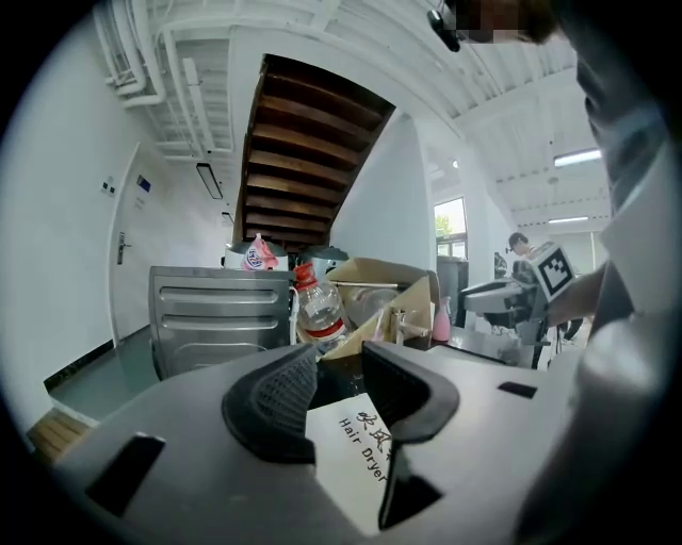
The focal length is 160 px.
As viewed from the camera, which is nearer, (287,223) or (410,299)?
(410,299)

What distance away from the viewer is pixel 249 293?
0.501 metres

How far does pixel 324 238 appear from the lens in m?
2.597

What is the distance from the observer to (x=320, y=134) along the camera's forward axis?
1347 mm

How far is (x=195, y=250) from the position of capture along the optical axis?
255.2 cm

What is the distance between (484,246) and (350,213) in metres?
1.680

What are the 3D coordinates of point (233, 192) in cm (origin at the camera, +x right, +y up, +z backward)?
(-229.5, 167.0, -297.9)

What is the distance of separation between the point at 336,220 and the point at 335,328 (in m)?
2.085

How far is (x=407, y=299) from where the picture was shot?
62.2cm

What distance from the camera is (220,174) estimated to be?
2.244 m

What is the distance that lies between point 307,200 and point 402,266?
1.690 m

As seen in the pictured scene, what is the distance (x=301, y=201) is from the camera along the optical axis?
2.003m

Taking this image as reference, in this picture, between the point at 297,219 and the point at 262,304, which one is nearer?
the point at 262,304

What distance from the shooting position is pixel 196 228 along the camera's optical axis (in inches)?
98.60

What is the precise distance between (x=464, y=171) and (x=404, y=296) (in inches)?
76.89

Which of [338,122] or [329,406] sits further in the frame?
[338,122]

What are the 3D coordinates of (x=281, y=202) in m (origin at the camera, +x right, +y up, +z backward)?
(-0.714, 0.827, -1.893)
